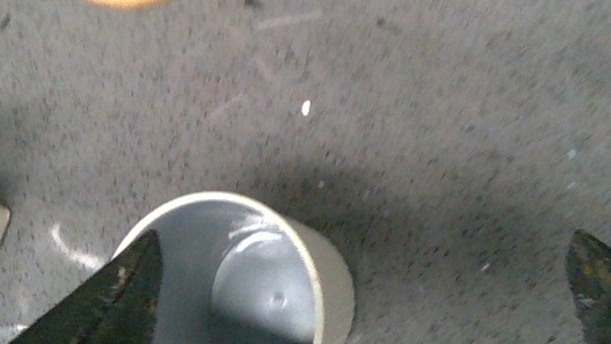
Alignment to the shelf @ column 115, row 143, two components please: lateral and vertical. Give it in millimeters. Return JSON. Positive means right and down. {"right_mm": null, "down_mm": null}
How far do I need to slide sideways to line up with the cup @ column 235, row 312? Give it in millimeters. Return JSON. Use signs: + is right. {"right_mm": -45}
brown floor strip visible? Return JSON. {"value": false}
